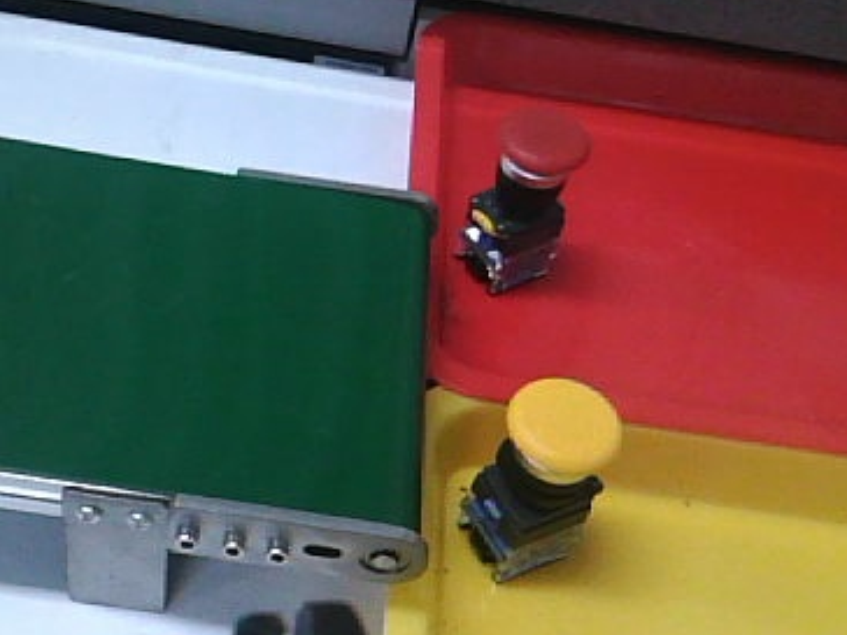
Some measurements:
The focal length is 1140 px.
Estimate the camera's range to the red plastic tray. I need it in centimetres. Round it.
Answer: About 54 centimetres.
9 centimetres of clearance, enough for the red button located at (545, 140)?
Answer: yes
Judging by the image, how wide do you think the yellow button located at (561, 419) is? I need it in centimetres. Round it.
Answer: Around 4 centimetres across.
